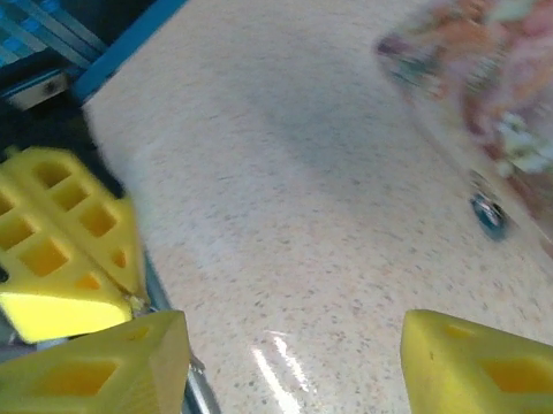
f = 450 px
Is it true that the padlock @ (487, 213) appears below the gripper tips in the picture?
no
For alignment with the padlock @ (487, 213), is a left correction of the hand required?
no
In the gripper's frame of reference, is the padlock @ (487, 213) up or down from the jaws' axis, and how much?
0.065 meters down
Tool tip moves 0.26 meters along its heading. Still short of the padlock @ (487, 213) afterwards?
no
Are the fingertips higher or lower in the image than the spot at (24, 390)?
higher
